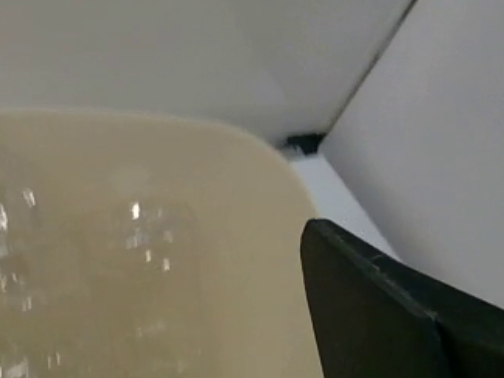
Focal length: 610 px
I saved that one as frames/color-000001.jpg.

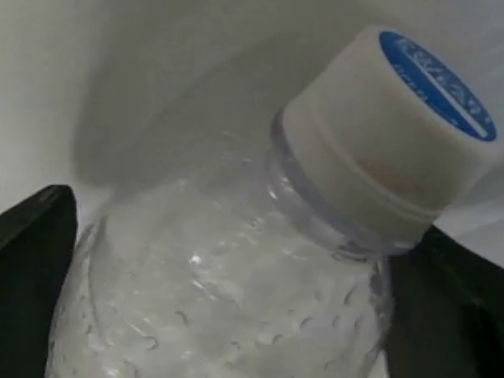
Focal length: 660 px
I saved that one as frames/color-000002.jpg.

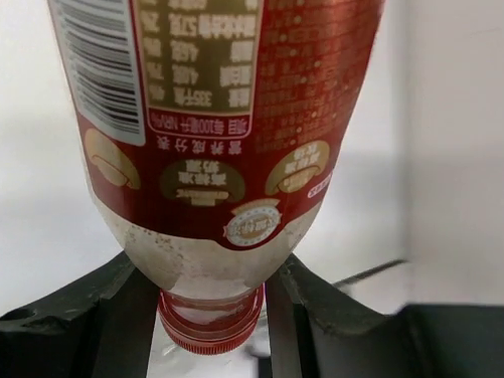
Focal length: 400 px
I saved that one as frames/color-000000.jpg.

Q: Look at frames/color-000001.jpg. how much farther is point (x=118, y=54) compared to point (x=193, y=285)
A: About 16.1 centimetres
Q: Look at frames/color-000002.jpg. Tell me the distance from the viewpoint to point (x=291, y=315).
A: About 11.5 centimetres
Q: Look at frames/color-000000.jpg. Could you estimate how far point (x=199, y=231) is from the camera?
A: About 8.1 centimetres
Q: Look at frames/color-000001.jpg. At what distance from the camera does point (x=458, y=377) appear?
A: About 7.8 centimetres
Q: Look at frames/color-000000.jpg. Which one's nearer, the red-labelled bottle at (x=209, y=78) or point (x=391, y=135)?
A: The red-labelled bottle at (x=209, y=78)
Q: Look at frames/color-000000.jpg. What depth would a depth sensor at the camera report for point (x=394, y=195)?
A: About 72.8 centimetres
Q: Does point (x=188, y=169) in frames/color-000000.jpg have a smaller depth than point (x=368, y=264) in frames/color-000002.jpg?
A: Yes
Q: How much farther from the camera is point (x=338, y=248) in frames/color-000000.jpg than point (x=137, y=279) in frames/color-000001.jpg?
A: 24.5 centimetres
